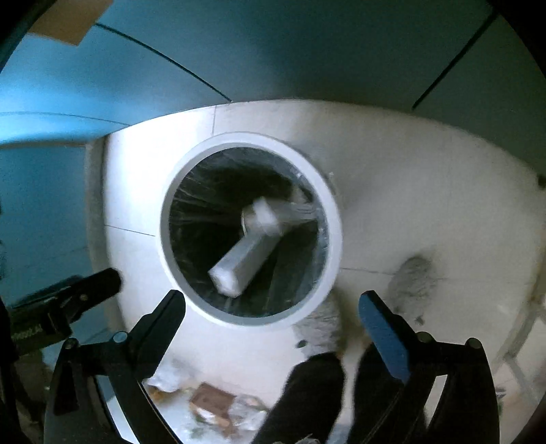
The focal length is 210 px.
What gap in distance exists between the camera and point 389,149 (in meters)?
0.377

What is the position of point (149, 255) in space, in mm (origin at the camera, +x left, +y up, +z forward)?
(427, -81, 643)

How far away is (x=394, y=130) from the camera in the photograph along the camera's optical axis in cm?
36.2

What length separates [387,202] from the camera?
1.314ft

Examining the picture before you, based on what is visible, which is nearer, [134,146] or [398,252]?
[398,252]

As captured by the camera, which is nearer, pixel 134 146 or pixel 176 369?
pixel 134 146

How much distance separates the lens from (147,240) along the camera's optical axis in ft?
2.076

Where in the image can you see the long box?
[245, 255]

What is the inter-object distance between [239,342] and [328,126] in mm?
607

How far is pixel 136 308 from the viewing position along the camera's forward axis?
2.440 ft

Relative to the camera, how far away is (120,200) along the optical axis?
0.636 metres

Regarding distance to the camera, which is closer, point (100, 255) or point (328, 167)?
point (328, 167)

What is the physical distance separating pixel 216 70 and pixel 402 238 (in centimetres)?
48.9

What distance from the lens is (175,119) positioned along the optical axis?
20.02 inches

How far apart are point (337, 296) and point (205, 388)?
2.193 feet

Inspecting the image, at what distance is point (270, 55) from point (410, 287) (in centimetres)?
50.6

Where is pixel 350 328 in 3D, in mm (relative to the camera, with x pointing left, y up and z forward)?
(-195, -239, 460)

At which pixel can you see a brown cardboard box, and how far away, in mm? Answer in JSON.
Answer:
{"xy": [211, 399], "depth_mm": 603}

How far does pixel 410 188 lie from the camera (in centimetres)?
38.1
